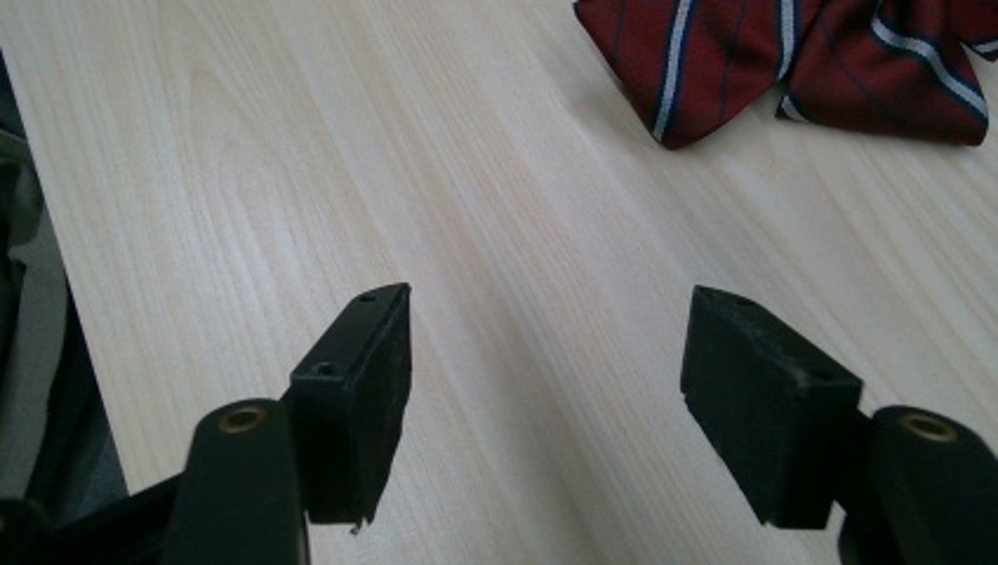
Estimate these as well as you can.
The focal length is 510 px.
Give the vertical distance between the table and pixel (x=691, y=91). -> Around 0.7 inches
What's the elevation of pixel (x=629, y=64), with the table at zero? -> Around 0.8 inches
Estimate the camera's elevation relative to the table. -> Around 6.6 inches
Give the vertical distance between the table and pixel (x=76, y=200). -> Around 0.0 inches
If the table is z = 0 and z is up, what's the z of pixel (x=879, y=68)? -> Around 0.7 inches
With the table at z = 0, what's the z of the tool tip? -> Around 2.2 inches
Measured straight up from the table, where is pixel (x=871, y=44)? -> Around 0.8 inches
